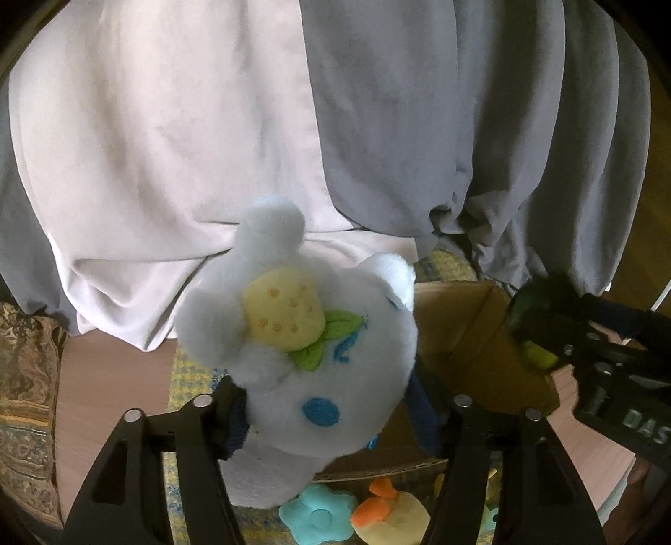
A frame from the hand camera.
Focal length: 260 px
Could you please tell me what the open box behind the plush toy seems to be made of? Brown cardboard
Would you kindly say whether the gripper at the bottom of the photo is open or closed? Partly open, around a plush toy
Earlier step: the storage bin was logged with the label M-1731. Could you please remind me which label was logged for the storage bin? The storage bin was logged with the label M-1731.
Quick one: depth of the white plush bunny seen at (310,356)? around 7.5 cm
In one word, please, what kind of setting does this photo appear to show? Indoors
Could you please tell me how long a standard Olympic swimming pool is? A standard Olympic swimming pool is 50 metres long.
